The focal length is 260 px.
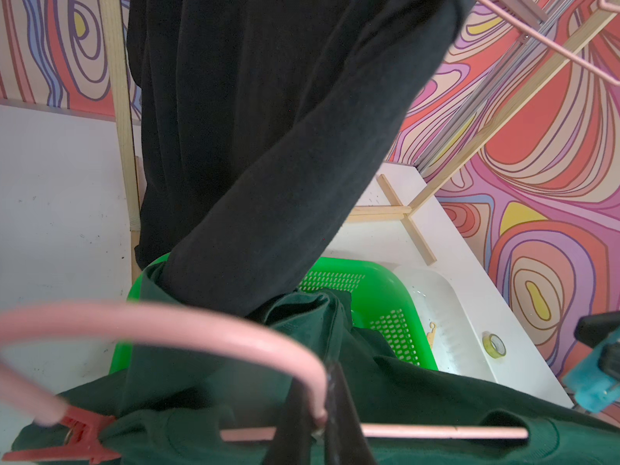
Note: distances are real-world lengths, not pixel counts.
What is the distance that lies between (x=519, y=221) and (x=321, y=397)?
841 mm

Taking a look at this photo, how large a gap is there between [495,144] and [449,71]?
9.45 inches

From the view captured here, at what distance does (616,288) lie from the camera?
0.543m

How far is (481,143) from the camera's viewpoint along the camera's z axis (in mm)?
513

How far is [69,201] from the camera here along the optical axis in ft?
1.258

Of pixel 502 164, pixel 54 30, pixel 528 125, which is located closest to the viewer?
pixel 54 30

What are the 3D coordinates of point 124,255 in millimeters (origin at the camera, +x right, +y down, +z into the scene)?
(-263, 30, 371)

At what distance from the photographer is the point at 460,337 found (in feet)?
1.604

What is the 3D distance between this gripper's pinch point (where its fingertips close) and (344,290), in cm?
33.9

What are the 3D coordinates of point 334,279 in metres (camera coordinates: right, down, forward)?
(0.038, 0.068, 0.401)

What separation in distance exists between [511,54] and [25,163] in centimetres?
107.7

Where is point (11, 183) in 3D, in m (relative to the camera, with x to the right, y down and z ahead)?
(-0.417, -0.065, 0.367)

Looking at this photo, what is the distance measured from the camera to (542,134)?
2.129 feet

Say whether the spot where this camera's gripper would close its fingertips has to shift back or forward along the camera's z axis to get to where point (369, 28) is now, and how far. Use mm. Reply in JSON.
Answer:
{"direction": "back", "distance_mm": 22}

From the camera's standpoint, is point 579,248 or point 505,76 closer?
point 579,248

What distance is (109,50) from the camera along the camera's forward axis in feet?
0.665

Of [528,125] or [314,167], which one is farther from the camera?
[528,125]

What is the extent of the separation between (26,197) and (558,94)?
106.8 centimetres

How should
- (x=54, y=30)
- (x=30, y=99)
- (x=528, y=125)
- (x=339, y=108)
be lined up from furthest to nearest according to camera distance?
(x=528, y=125), (x=30, y=99), (x=54, y=30), (x=339, y=108)

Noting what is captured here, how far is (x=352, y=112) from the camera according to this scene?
0.077 metres

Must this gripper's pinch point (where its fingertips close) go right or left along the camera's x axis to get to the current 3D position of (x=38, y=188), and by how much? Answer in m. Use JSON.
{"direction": "left", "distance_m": 0.392}

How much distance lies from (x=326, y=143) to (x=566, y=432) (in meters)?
0.228

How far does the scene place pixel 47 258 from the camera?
33.4 cm

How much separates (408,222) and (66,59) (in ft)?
2.467

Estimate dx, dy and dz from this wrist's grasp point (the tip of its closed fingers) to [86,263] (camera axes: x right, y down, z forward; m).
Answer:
(-0.297, -0.011, 0.252)

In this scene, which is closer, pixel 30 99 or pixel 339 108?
pixel 339 108

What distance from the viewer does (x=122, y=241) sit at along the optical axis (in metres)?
0.381
